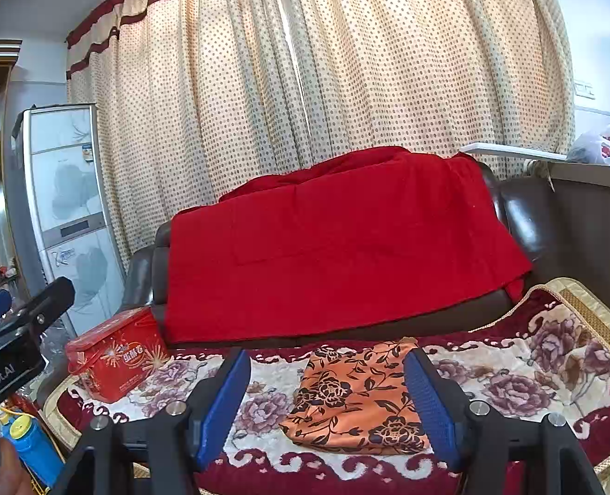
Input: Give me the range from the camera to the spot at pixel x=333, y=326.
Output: Looks like 83.1 centimeters.
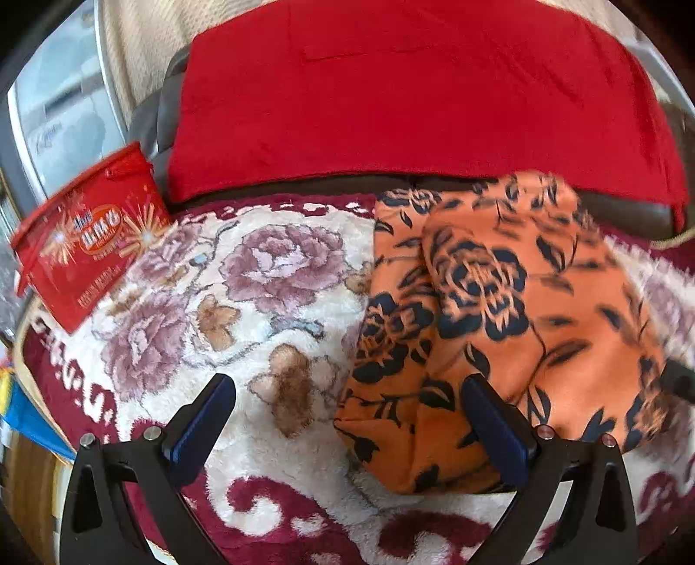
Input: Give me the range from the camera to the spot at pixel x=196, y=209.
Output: Looks like 47.6 centimeters.
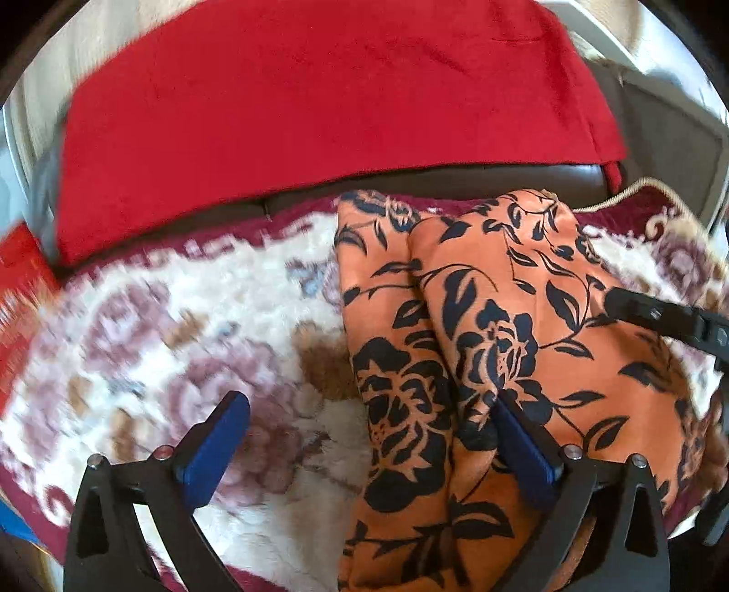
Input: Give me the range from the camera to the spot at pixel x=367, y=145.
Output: Looks like 31.5 centimeters.
